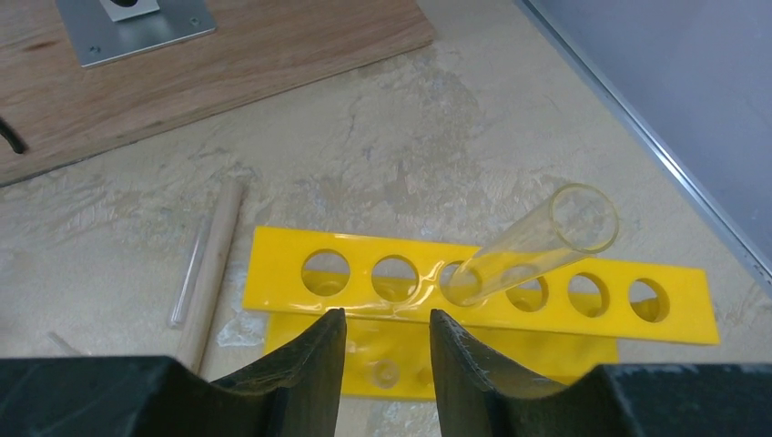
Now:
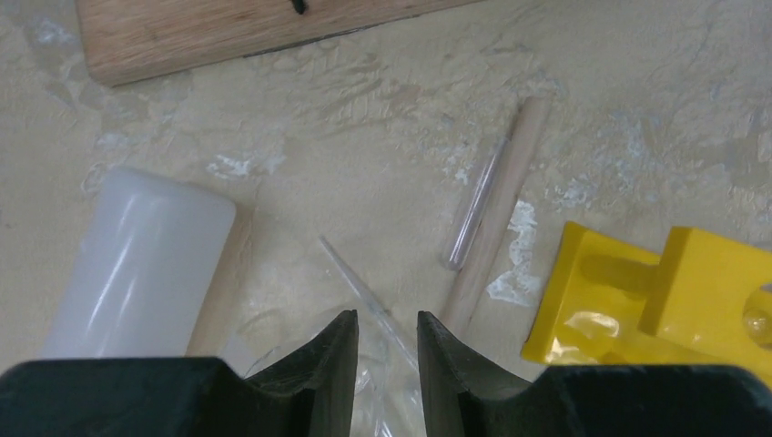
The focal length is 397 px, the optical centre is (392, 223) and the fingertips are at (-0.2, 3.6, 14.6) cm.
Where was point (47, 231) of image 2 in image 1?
out of view
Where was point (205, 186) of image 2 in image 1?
out of view
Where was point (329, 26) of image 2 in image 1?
[51, 159]
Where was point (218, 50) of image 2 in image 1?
out of view
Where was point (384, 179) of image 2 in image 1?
[112, 269]
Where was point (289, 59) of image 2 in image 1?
[20, 190]
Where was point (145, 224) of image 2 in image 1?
out of view
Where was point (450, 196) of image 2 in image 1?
[173, 269]
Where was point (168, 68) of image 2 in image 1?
out of view
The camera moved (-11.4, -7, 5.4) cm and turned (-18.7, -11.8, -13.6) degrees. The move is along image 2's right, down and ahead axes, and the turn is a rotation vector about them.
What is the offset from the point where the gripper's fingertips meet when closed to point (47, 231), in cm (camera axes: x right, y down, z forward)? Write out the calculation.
Match in image 1: out of view, so can't triangulate
Estimated depth ≈ 22.5 cm
Right of the camera ≈ -19.9 cm
Down from the camera ≈ 0.5 cm
From the fingertips = (right, down, depth) − fingertips = (-19.9, 0.5, 22.5) − (-0.2, 3.6, 14.6) = (-19.7, -3.1, 7.9) cm
Between the fingers? no
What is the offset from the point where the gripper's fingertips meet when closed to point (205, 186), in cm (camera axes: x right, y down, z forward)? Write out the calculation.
Match in image 1: out of view, so can't triangulate
Estimated depth ≈ 22.3 cm
Right of the camera = (x − centre x) × depth / focal length = (205 − 392) × 22.3 / 397 = -10.5 cm
Down from the camera = (y − centre y) × depth / focal length = (186 − 223) × 22.3 / 397 = -2.1 cm
From the fingertips = (right, down, depth) − fingertips = (-10.5, -2.1, 22.3) − (-0.2, 3.6, 14.6) = (-10.3, -5.7, 7.7) cm
Between the fingers? no
